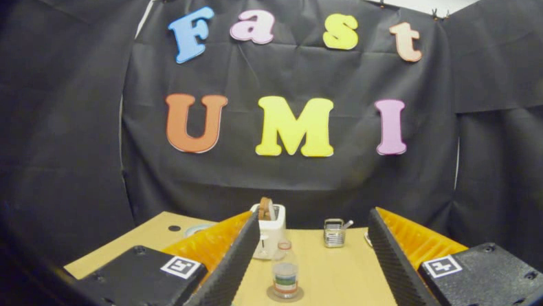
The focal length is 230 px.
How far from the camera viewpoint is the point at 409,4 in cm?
93.3

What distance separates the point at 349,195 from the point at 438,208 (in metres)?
0.543

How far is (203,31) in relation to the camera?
1.049 meters

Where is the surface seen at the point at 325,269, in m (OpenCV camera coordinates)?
(0.136, 0.398, 0.570)

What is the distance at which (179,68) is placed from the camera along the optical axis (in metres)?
1.062

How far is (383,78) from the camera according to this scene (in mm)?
962

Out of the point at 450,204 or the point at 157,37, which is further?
the point at 157,37

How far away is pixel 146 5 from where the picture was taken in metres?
0.994

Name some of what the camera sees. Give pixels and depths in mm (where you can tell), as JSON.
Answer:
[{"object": "round coaster", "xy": [275, 298]}, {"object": "small metal ribbed container", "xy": [333, 232], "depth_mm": 716}, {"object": "white holder", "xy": [269, 232], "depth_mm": 623}, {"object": "wooden table", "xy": [342, 302]}]

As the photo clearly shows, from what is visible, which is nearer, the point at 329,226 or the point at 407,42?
the point at 329,226

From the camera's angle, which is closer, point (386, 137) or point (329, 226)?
point (329, 226)

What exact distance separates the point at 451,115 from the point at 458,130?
0.355 feet

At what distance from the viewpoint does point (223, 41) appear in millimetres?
1040

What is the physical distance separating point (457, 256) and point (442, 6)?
182.2 centimetres

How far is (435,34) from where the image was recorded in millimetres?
900

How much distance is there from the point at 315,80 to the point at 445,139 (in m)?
0.775

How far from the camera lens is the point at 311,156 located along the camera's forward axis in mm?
988

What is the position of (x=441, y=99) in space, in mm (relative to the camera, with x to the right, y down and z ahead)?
(900, -308, 922)
